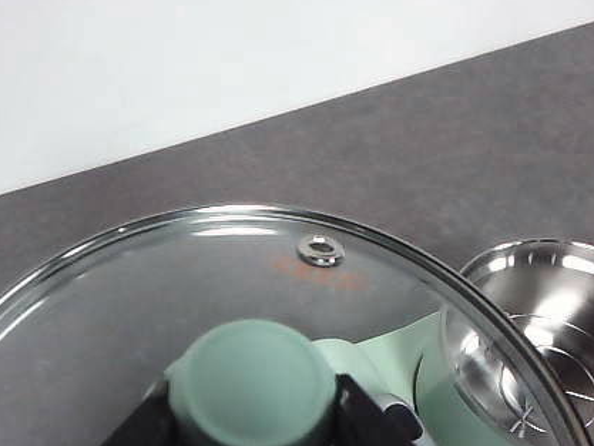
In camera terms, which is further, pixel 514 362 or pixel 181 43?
pixel 181 43

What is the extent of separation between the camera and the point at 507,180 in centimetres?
67.3

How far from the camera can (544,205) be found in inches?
25.67

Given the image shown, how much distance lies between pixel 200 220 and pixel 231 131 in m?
0.523

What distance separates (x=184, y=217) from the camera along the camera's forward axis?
189 millimetres

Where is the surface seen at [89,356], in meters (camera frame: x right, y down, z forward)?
(-0.054, 0.035, 0.164)

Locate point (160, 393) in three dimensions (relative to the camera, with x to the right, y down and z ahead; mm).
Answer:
(-24, 30, 112)

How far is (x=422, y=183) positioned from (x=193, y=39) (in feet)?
0.870

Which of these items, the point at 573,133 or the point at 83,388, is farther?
the point at 573,133

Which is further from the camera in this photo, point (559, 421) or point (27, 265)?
point (27, 265)

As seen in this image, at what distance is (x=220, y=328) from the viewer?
116 millimetres

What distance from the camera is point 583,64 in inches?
31.74

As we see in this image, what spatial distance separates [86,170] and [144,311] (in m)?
0.514

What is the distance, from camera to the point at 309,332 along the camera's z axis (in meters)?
0.183

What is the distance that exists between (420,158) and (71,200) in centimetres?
35.8

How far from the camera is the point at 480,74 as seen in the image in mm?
785

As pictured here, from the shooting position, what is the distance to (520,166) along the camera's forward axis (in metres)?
0.687

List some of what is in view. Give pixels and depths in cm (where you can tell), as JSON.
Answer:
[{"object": "open small steamer", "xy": [564, 381]}, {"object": "lid", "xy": [74, 346], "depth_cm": 16.4}]
